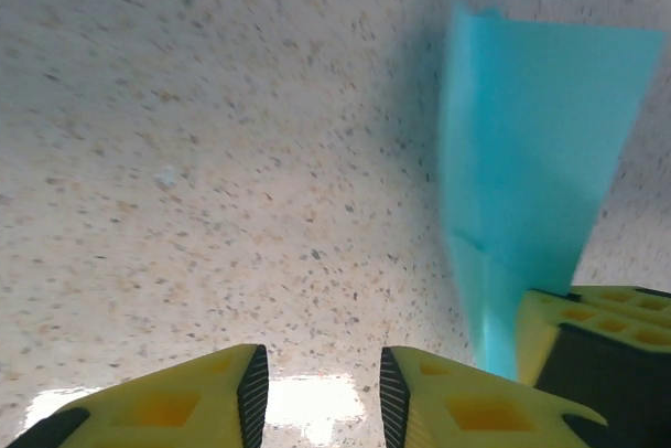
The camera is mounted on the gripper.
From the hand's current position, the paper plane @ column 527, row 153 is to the right.
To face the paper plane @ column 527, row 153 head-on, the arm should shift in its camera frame up.
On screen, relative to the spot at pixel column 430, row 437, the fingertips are higher.
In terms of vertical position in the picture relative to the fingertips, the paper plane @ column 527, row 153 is further up.
